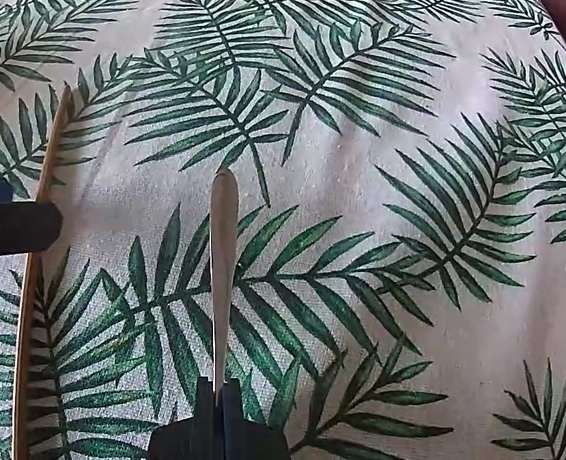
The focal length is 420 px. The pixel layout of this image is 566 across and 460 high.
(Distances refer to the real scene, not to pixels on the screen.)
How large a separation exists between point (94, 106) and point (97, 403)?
0.147 metres

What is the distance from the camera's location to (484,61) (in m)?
0.236

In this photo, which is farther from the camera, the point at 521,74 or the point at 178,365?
the point at 521,74

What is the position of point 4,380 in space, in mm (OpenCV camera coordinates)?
(-104, 55, 125)

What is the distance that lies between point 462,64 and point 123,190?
209 millimetres

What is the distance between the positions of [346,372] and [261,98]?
0.133 m

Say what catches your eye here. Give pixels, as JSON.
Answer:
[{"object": "metal spoon", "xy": [222, 252]}]

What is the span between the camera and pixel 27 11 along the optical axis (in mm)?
254

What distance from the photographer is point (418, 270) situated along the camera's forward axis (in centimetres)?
15.9

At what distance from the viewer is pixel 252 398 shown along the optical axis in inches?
5.16

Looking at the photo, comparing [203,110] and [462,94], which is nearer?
[203,110]

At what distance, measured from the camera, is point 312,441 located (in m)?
0.125

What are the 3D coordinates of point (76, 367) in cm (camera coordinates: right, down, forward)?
(-7.3, 4.8, 13.1)

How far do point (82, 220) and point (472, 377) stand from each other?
0.548 feet

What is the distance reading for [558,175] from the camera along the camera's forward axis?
0.193m

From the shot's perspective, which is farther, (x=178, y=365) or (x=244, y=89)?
(x=244, y=89)

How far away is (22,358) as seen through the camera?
128 mm

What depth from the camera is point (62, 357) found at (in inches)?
5.22
